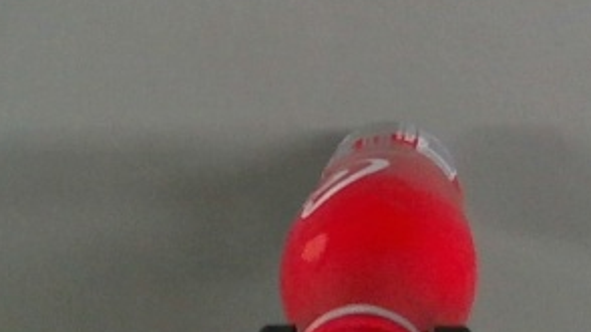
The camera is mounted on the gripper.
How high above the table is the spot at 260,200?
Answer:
0.0 cm.
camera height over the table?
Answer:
35.9 cm.
